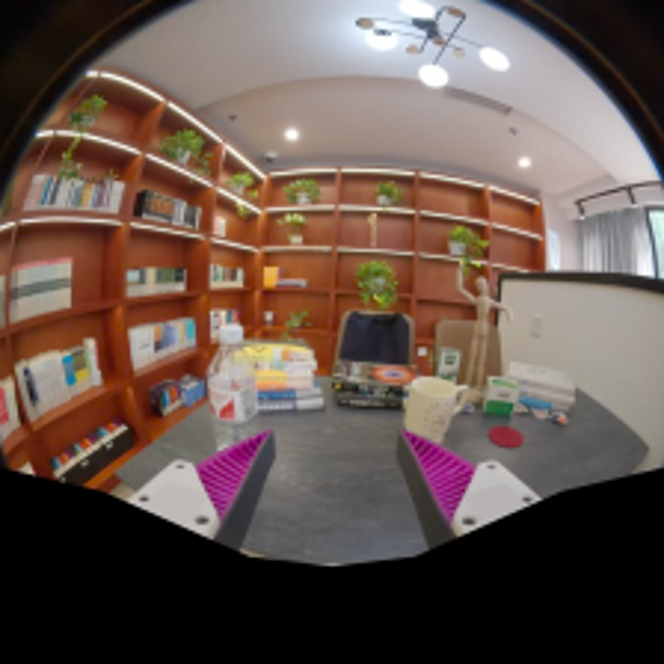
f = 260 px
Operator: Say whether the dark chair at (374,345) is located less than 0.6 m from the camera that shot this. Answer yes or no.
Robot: No.
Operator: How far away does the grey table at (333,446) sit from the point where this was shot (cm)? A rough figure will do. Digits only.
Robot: 43
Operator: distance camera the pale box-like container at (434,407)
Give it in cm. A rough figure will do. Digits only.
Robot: 40
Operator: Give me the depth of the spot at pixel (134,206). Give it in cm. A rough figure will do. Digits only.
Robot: 110
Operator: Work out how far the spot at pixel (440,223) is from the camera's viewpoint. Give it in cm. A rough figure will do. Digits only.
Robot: 238
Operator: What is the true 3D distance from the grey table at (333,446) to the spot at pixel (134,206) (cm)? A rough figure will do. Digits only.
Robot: 173
